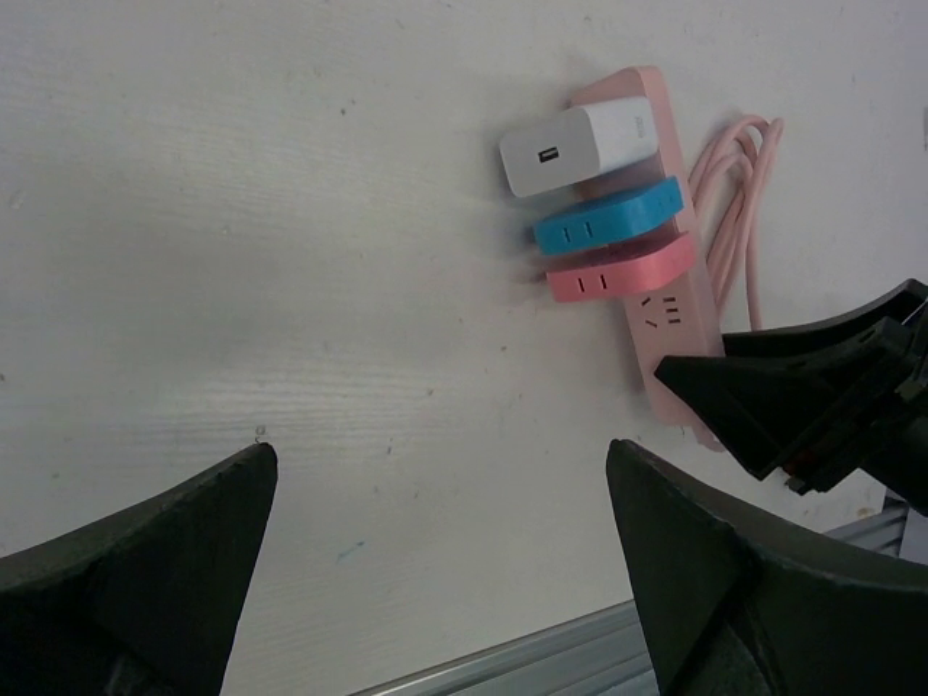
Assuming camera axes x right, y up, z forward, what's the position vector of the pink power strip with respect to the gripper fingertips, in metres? (0.119, 0.044, 0.167)
